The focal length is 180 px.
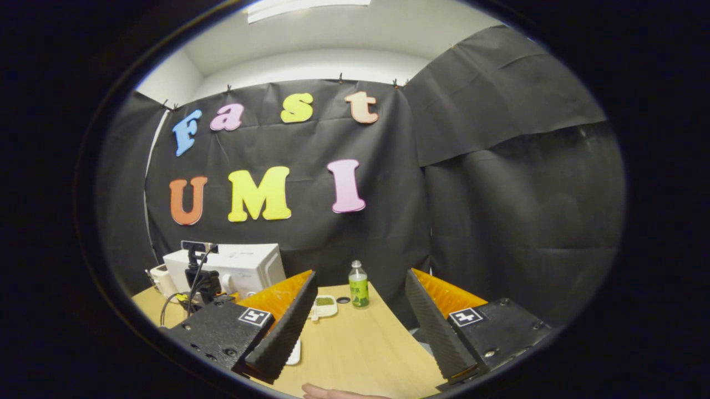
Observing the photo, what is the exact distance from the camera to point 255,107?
789 millimetres

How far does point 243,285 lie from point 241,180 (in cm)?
61.9

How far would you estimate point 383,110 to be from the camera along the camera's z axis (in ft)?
2.97

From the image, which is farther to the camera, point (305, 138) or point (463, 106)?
point (305, 138)

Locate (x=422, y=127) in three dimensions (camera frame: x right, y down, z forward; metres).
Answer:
(0.353, -0.465, 0.835)

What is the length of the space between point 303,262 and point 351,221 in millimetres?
324

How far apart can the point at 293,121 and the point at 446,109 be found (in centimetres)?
78.8

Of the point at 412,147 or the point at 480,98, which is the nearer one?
the point at 480,98

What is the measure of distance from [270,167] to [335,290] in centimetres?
72.9

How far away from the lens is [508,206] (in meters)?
0.45

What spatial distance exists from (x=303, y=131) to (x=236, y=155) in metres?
0.40

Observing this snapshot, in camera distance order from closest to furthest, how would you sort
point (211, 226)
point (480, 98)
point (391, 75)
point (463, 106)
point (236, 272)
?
point (236, 272)
point (480, 98)
point (463, 106)
point (211, 226)
point (391, 75)

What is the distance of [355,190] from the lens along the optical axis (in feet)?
2.76

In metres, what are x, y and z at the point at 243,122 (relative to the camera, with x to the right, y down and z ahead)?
(-0.658, -0.530, 0.770)

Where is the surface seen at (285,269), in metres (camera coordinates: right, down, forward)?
(-0.348, 0.367, 0.764)

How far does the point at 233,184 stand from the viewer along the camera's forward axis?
763 millimetres

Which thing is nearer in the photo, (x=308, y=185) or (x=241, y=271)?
(x=241, y=271)

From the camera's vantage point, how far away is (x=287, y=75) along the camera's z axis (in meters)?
0.85

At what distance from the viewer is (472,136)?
55.7cm

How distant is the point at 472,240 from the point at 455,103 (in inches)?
27.36

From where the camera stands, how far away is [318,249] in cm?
80.0

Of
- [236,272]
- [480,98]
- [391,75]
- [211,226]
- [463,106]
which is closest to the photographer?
[236,272]

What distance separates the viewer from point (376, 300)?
0.58 meters
